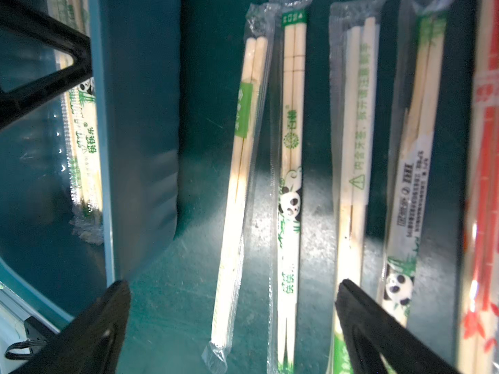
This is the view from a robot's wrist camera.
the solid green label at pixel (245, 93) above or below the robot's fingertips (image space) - above
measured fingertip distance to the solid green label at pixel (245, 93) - 4 inches
